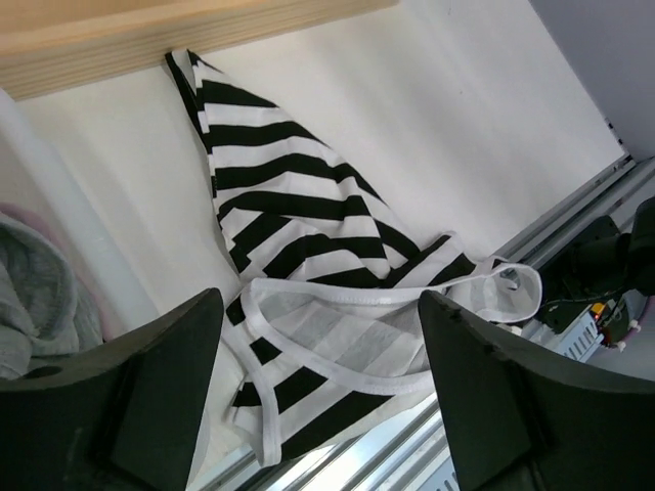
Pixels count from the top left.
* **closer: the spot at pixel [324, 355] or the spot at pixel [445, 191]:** the spot at pixel [324, 355]
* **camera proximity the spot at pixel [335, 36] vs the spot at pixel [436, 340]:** the spot at pixel [436, 340]
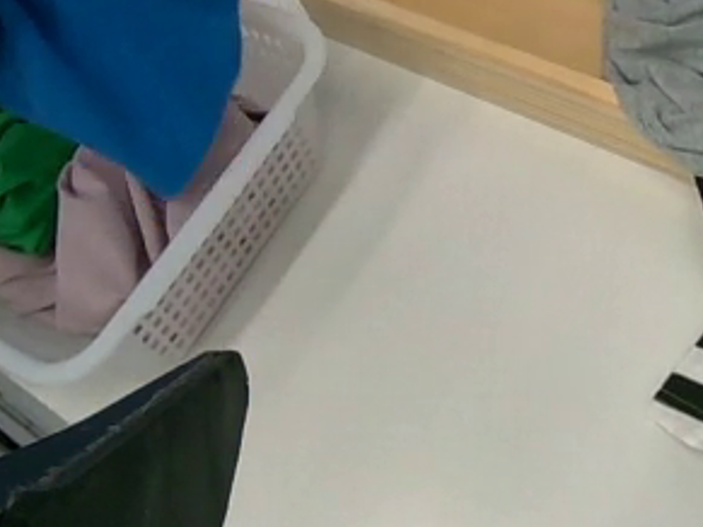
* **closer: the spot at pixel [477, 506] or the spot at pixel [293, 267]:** the spot at pixel [477, 506]
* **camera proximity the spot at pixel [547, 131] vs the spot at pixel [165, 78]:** the spot at pixel [165, 78]
